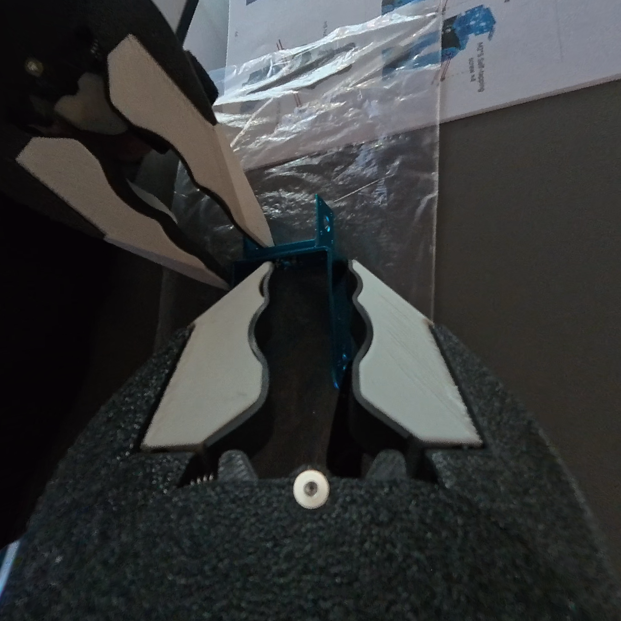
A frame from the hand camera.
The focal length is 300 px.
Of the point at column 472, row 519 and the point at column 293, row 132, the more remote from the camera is the point at column 293, row 132.
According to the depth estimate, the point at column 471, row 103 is 138mm from the camera.
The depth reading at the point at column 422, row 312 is 141mm.
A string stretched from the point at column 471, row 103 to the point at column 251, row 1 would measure 180mm.
